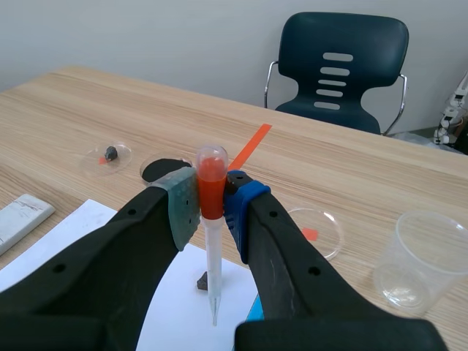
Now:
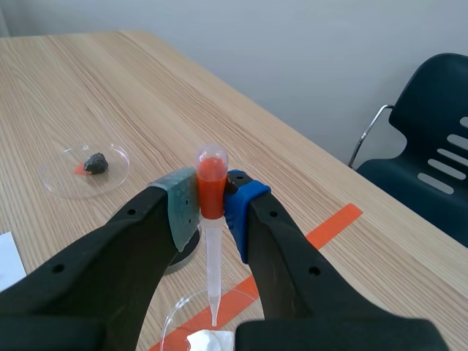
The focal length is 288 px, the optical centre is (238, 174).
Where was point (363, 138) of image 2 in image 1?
[266, 91]
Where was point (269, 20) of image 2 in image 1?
[165, 25]
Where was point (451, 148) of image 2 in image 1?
[326, 77]
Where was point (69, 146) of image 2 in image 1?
[84, 153]
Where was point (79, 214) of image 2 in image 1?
[119, 179]
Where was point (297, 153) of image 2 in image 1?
[224, 109]
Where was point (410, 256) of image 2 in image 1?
[300, 136]
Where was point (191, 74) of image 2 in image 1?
[130, 84]
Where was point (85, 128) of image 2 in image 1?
[85, 140]
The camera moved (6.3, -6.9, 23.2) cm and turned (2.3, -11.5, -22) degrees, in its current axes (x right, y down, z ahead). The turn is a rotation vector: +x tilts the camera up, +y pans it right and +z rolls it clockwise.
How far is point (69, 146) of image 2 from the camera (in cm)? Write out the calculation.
In image 1: (84, 153)
Lens distortion: small
Corrected for the turn = (84, 153) rotated by (-2.3, 11.5, 22) degrees = (166, 124)
Parallax in x = 166 - 69 = 97 px
Pixels from centre = 166 - 238 = -72 px
Depth = (focal length * move right - pixels from centre * move ahead) / parallax = (288 * 6.3 - (-72) * 23.2) / 97 = (1814.4 - (-1670.4)) / 97 = 3484.8 / 97 = 35.9 cm
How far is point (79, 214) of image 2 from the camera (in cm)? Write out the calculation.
In image 1: (119, 179)
Lens distortion: small
Corrected for the turn = (119, 179) rotated by (-2.3, 11.5, 22) degrees = (185, 158)
Parallax in x = 185 - 79 = 106 px
Pixels from centre = 185 - 238 = -53 px
Depth = (focal length * move right - pixels from centre * move ahead) / parallax = (288 * 6.3 - (-53) * 23.2) / 106 = (1814.4 - (-1229.6)) / 106 = 3044 / 106 = 28.7 cm
